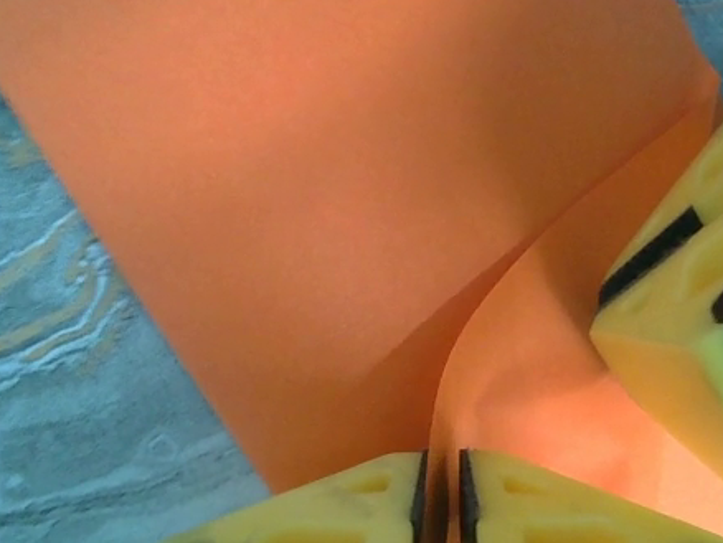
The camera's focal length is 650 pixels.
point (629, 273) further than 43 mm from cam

Yes.

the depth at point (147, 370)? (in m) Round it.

About 0.09 m.

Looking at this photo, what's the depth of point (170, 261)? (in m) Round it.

About 0.09 m.

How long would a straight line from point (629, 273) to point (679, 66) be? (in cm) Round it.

About 4 cm.

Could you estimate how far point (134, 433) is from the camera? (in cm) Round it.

About 9 cm.

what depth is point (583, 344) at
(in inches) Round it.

About 4 in.

